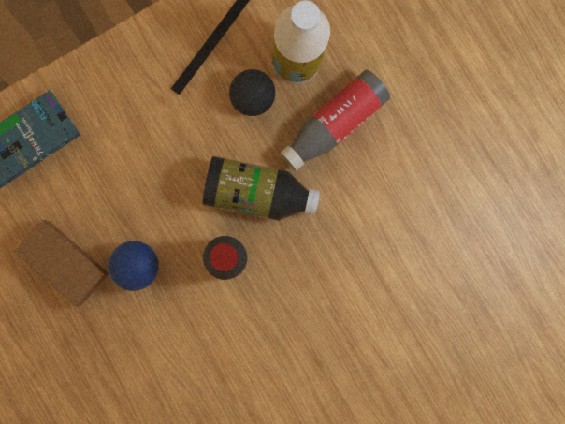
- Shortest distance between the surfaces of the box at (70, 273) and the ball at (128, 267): 0.006 m
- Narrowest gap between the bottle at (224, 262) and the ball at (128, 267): 0.056 m
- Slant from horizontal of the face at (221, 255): 0 deg
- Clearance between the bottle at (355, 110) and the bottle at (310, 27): 0.037 m
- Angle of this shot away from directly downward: 5 deg
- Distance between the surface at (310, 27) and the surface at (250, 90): 0.140 m
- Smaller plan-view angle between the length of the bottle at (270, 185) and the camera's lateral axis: 12 deg
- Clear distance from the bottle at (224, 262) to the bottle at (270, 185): 0.032 m
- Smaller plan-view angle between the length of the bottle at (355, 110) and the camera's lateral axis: 41 deg
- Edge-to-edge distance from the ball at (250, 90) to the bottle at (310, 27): 0.014 m
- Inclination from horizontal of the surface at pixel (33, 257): 0 deg
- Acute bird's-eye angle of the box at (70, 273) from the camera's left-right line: 41 deg
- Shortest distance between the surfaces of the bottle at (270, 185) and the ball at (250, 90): 0.058 m
